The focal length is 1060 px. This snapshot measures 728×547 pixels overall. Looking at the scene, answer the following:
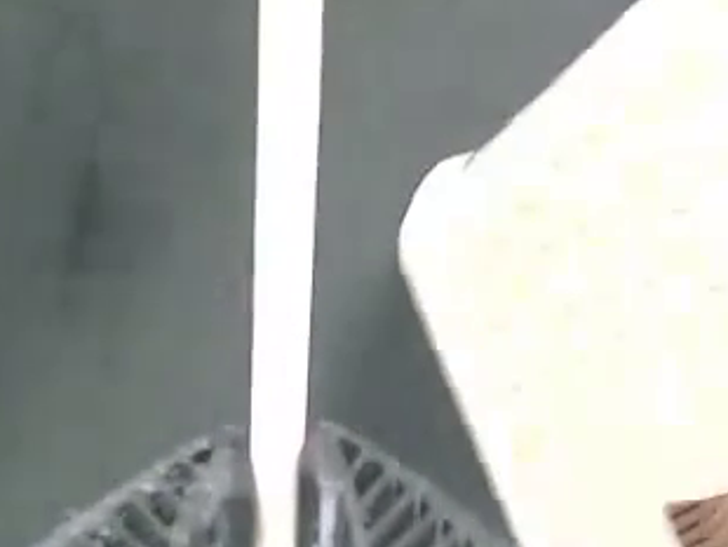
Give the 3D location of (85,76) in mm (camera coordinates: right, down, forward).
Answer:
(-75, -53, 288)

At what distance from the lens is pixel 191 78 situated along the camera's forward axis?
0.980 feet

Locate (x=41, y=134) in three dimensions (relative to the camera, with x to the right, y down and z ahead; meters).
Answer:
(-0.084, -0.036, 0.278)

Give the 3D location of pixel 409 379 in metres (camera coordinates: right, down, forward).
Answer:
(0.013, 0.029, 0.293)

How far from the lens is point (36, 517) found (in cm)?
24.9

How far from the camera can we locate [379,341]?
0.962 ft

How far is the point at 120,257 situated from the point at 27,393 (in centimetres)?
4.2

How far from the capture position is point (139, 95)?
0.956 feet

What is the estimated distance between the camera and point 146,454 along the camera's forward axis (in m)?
0.261

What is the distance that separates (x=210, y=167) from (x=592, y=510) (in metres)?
0.135

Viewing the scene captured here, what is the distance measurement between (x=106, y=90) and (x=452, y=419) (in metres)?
0.130

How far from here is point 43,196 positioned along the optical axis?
0.272 m

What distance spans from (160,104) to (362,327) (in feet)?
0.271

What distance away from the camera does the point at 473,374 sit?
0.917 feet

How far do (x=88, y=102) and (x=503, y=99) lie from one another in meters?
0.128

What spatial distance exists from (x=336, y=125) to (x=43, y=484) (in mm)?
130

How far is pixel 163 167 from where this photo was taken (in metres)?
0.287

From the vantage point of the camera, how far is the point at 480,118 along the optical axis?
0.330 metres
